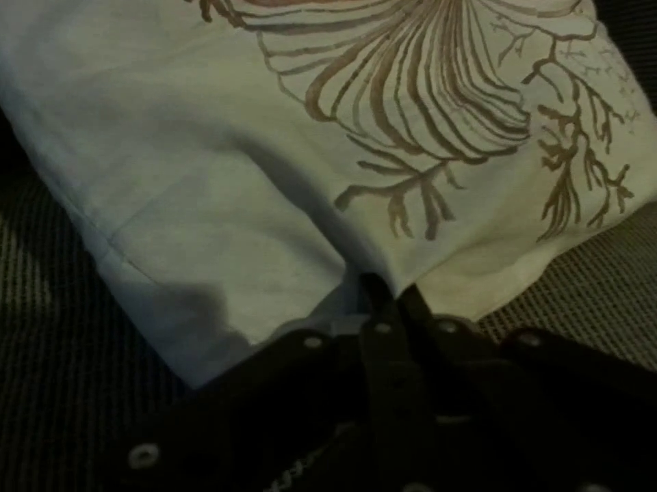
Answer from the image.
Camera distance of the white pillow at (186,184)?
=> That's 18.6 centimetres.
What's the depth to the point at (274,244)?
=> The depth is 18.2 centimetres.
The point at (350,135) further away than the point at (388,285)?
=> Yes.
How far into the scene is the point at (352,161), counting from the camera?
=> It's roughly 18.6 centimetres from the lens.
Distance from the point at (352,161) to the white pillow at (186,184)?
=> About 6.3 centimetres, straight-line.
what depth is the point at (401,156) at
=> Depth: 18.8 centimetres.
